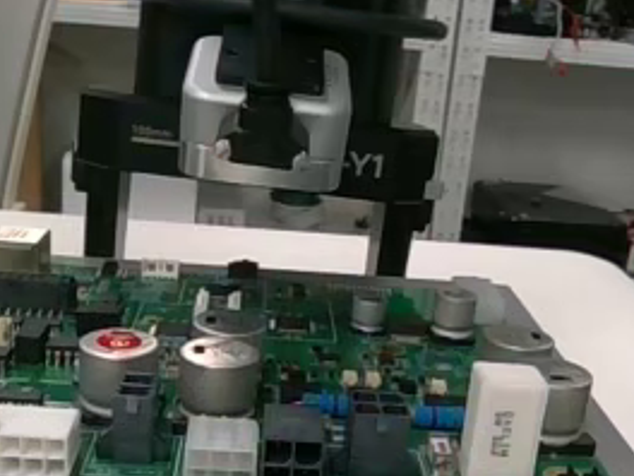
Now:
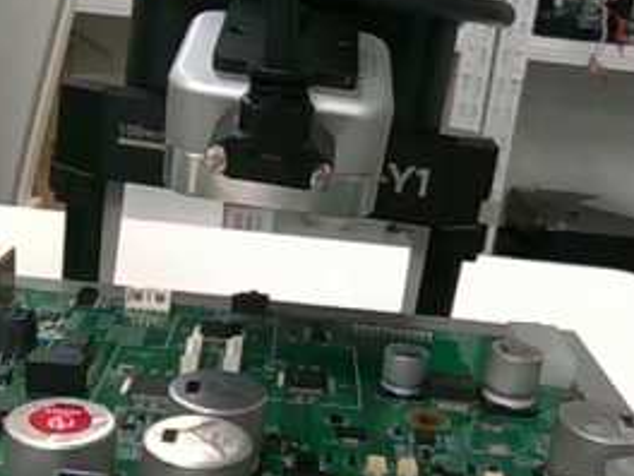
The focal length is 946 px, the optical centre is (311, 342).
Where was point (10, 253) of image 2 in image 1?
[47, 235]
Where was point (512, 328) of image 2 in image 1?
[454, 281]
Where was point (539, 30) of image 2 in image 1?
[496, 26]
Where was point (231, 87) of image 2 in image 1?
[231, 96]
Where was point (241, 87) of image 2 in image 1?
[239, 96]
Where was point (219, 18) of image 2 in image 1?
[217, 41]
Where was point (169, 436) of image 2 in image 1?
[198, 350]
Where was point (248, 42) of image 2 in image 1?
[242, 60]
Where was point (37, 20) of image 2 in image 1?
[15, 32]
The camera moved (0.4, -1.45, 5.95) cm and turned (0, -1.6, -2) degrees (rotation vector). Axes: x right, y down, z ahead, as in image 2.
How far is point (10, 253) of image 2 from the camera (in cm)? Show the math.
Same point in image 1: (47, 235)
Lens distortion: small
Without the rotation = (47, 235) rotated by (0, 1.6, 2) degrees = (79, 227)
Shift in x = 79 - 10 = 69 px
Pixels from centre = 79 - 311 = -232 px
Depth = (focal length * move right - pixels from centre * move ahead) / shift = (946 * 0.4 - (-232) * 5.95) / 69 = (378.4 - (-1380.4)) / 69 = 1758.8 / 69 = 25.5 cm
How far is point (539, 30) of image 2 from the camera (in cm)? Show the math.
Same point in image 1: (496, 26)
Lens distortion: small
Without the rotation = (496, 26) rotated by (0, 1.6, 2) degrees = (535, 31)
Shift in x = 535 - 539 = -4 px, too small to triangulate
Estimated depth ≈ 240.4 cm
